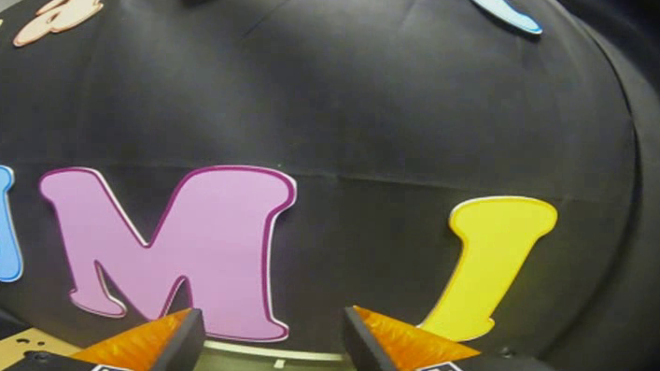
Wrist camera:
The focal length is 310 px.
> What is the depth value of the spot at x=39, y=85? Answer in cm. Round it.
Its depth is about 26cm.
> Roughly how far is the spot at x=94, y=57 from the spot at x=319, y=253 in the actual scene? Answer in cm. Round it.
Roughly 43cm in a straight line.
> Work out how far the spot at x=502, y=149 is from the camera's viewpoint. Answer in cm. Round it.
It's about 32cm away.
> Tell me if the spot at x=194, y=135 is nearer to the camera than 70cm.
Yes
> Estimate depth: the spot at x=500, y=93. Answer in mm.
Maybe 313mm.
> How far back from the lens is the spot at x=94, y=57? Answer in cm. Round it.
That's 27cm.
